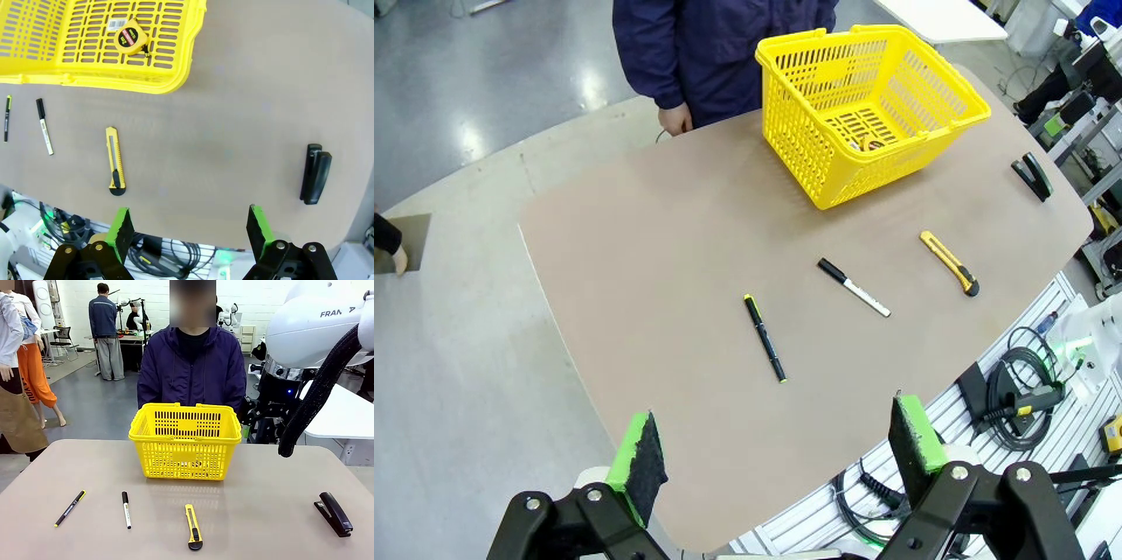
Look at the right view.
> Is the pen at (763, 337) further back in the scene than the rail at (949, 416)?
no
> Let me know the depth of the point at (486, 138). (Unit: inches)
The depth is 67.0 inches.
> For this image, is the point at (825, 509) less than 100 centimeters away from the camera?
yes
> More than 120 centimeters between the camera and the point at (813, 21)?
no
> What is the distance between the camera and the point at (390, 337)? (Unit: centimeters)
Somewhere near 126.0 centimeters.
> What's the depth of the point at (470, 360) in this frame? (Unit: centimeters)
130.1 centimeters or so.
